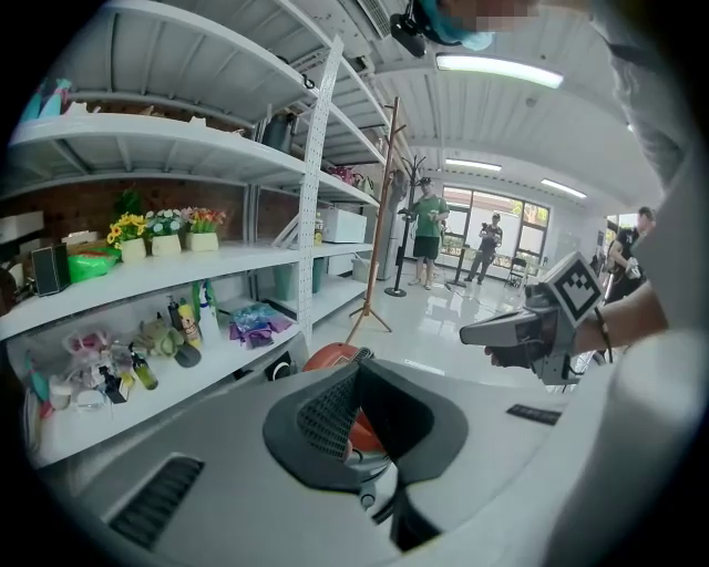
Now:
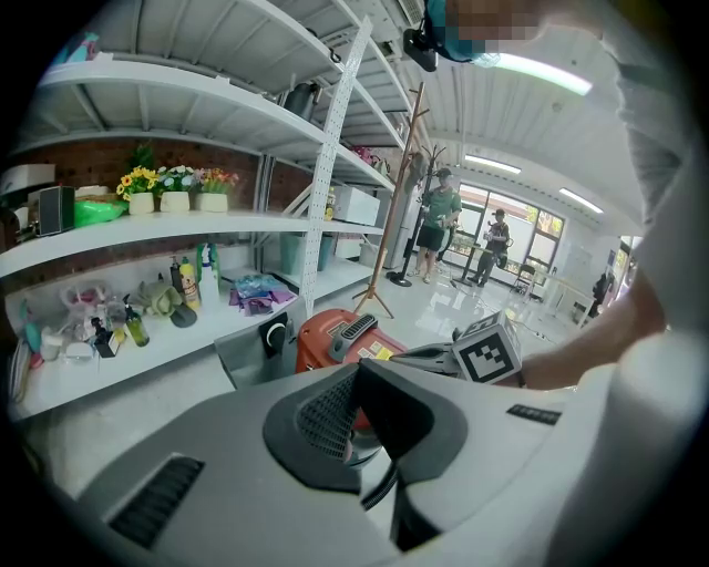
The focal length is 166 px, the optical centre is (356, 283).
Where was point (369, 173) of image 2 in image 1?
[353, 194]
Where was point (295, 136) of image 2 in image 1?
[276, 168]
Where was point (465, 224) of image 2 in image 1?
[453, 225]
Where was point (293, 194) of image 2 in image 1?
[281, 219]
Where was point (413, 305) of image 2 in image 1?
[411, 313]
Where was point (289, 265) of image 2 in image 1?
[284, 290]
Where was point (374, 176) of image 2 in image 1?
[359, 196]
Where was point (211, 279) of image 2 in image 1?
[209, 317]
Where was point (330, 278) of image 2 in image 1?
[326, 299]
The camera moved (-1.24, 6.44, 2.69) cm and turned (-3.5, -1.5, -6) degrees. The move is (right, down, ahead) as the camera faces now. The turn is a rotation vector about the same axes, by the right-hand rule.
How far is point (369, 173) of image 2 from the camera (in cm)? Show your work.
In image 1: (353, 194)
Lens distortion: too large to triangulate
Depth ≈ 102.2 cm
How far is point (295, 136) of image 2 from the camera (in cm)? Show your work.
In image 1: (276, 168)
Lens distortion: too large to triangulate
Depth ≈ 61.3 cm
